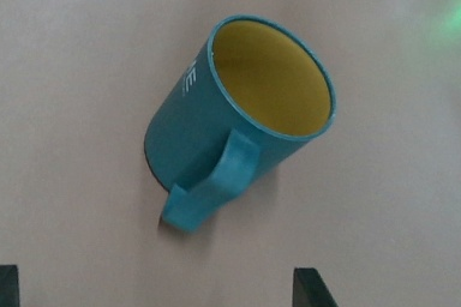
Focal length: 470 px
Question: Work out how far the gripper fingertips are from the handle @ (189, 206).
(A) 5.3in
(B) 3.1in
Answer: B

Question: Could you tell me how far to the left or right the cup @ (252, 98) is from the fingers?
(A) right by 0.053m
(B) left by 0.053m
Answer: A

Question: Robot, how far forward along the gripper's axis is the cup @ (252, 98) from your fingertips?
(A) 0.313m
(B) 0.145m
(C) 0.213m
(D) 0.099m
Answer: B

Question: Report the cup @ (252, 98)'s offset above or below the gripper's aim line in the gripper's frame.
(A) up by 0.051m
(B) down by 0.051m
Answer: A

